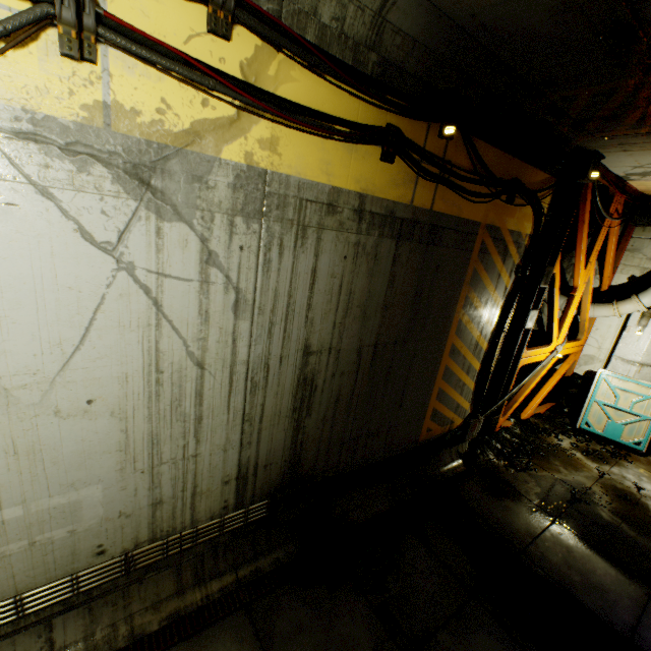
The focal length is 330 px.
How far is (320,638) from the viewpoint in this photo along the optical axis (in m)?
4.12

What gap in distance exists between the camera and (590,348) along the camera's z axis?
1088 cm

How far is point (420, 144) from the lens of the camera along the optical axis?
4219 millimetres

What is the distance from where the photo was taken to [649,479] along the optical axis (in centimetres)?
842

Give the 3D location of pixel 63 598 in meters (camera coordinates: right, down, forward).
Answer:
(-2.84, 2.97, 3.54)

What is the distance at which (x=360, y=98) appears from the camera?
11.5 feet

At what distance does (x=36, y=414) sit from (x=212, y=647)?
3426 millimetres

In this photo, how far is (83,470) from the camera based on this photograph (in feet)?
10.6

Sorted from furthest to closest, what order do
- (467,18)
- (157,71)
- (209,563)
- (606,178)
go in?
(606,178) → (209,563) → (467,18) → (157,71)

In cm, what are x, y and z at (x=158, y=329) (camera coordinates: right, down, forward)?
(-164, 3, 318)

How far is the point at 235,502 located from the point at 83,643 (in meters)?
2.04

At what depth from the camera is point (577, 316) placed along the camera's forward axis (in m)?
11.1

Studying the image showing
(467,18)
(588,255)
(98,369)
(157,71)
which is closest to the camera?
(157,71)

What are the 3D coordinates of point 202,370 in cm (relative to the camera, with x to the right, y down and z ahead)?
(-135, 50, 359)

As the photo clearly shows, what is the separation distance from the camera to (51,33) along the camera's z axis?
2.18 metres

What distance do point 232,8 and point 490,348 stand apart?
696 centimetres

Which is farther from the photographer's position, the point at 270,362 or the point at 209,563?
the point at 209,563

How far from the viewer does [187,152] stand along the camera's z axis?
2828 mm

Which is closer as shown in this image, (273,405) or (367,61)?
(367,61)

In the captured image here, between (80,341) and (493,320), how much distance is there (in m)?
6.98

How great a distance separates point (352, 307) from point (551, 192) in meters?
5.04

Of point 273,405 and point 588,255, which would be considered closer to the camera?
point 273,405

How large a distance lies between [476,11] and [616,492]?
9.98 metres
